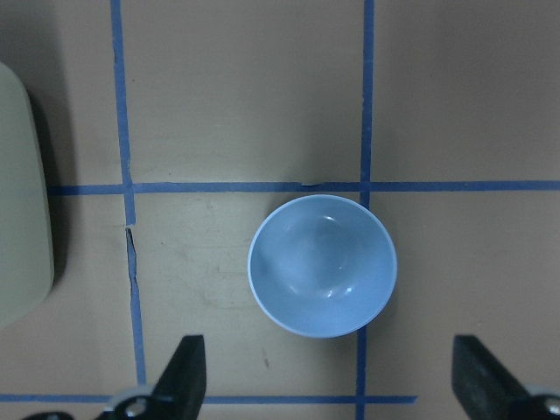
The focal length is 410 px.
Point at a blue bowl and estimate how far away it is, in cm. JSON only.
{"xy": [321, 262], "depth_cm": 42.6}
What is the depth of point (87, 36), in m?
0.396
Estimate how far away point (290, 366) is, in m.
0.455
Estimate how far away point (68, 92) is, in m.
0.405
